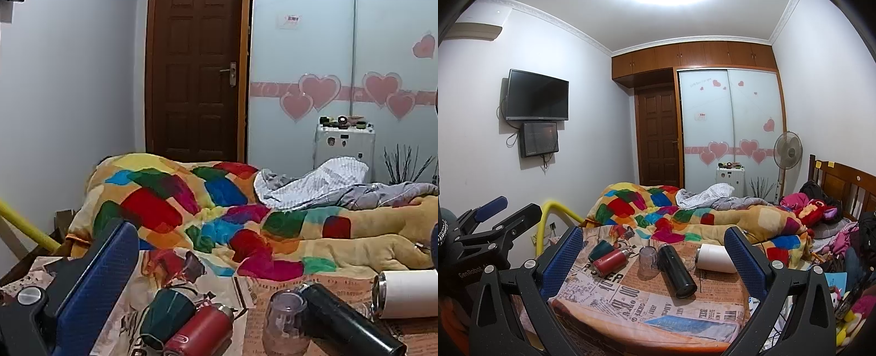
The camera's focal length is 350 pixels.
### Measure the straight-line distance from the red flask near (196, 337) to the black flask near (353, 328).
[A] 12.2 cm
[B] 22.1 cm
[B] 22.1 cm

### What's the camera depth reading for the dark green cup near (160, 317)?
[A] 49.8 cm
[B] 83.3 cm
[A] 49.8 cm

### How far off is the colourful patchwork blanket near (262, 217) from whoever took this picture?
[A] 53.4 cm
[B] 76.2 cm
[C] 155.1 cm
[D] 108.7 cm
[D] 108.7 cm

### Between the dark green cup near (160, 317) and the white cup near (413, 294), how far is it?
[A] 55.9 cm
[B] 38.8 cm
[B] 38.8 cm

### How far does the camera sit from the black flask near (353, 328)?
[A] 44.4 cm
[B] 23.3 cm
[A] 44.4 cm

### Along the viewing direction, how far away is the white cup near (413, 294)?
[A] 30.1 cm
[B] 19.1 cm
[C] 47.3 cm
[C] 47.3 cm

